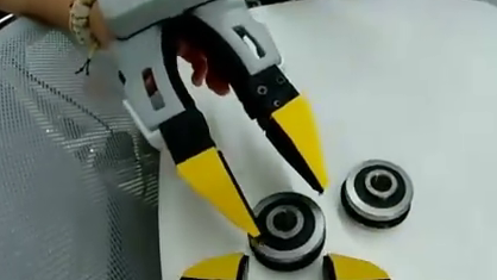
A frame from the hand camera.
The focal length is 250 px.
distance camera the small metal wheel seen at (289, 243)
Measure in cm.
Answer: about 12 centimeters
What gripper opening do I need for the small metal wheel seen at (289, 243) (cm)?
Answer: about 3 centimeters
